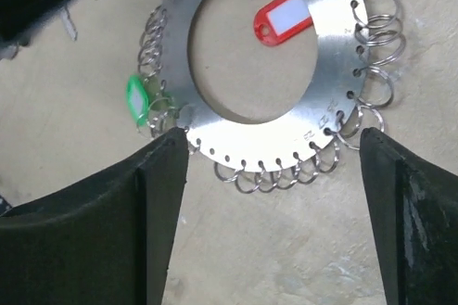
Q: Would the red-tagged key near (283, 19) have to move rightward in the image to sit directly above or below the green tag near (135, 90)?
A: No.
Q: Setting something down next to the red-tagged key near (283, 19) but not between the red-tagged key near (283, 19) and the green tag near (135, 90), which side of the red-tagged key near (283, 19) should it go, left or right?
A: Right.
